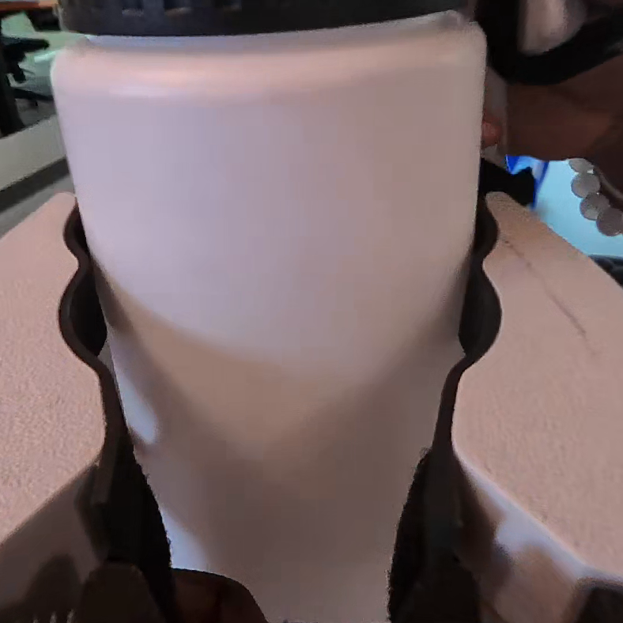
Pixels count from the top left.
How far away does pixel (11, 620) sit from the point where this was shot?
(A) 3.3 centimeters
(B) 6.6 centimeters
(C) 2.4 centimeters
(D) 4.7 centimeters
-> B
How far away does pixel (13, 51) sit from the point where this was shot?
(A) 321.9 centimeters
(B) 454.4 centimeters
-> A
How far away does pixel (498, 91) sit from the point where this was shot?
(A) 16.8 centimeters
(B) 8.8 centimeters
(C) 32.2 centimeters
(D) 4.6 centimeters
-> A
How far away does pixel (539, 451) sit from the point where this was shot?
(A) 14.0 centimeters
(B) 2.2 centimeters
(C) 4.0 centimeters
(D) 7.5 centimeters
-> D
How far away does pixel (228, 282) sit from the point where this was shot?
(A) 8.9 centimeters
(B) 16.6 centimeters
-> A
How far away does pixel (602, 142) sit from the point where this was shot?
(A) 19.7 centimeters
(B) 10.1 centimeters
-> A
